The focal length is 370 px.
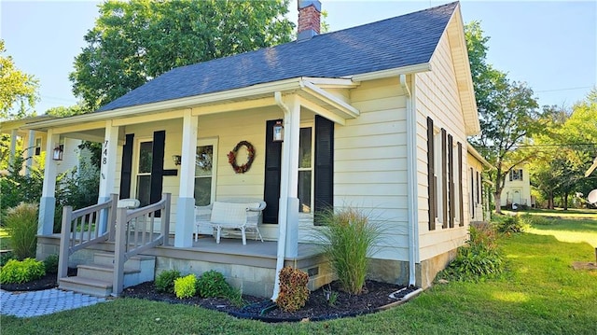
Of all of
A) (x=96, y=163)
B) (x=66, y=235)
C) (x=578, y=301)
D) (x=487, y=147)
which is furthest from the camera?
(x=487, y=147)

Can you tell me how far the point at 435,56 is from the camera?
673cm

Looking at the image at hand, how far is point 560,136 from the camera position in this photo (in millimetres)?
23469

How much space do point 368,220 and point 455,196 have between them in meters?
3.61

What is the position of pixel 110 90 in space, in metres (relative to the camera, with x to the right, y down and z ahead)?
(-7.66, -3.12, 15.24)

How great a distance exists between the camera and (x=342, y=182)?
5.71 meters

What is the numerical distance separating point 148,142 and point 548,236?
12.4 m

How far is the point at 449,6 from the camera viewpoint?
7.15 m

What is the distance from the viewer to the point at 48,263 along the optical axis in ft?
20.2

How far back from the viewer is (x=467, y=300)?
4535 millimetres

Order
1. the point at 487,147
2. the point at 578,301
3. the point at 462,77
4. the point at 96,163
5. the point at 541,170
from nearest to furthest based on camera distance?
the point at 578,301, the point at 462,77, the point at 96,163, the point at 487,147, the point at 541,170

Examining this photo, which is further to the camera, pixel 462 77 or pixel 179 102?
pixel 462 77

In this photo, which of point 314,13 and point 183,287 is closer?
point 183,287

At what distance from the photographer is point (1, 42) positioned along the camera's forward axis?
1941cm

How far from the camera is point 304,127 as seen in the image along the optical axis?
20.5 ft

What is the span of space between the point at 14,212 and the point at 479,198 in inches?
600

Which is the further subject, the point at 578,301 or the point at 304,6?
the point at 304,6

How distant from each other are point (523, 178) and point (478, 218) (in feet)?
99.9

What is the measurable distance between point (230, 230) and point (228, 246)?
3.78ft

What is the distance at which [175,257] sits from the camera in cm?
531

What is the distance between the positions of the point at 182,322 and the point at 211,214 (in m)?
3.22

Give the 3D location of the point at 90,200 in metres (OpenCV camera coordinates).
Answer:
(-6.58, 1.04, 11.86)

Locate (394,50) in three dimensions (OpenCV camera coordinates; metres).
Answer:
(1.51, -1.84, 5.90)
